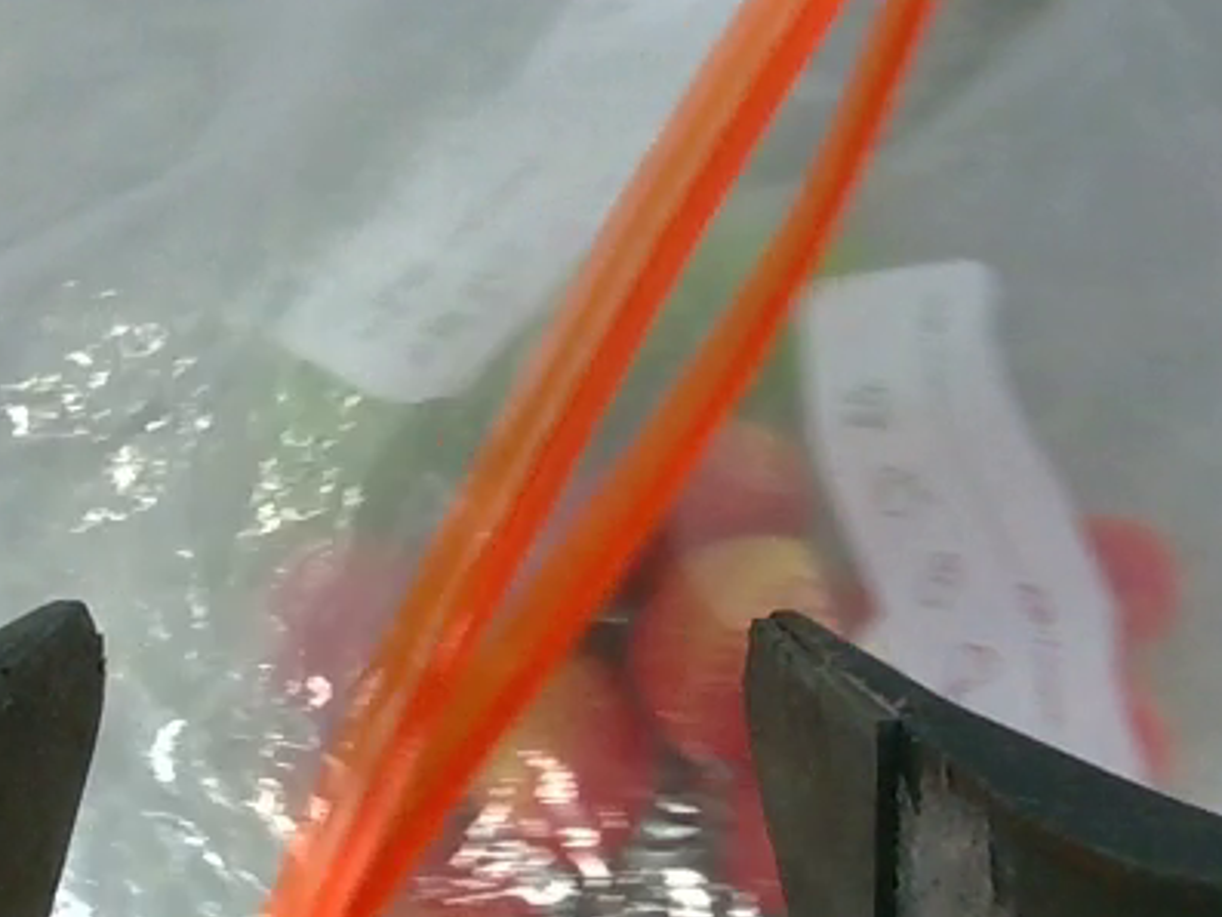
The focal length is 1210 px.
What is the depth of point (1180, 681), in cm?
25.0
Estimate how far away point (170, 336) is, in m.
0.33
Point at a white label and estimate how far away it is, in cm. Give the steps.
Pixel: (992, 610)
Edges: (859, 563), (1073, 508)
Size in pixels = sqrt((1073 - 859)^2 + (563 - 508)^2) = 221 px
Real size ≈ 4.7 cm
Depth = focal length * real size / size in pixels = 1210 * 4.7 / 221 = 25.7 cm
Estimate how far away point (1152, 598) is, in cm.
25.3
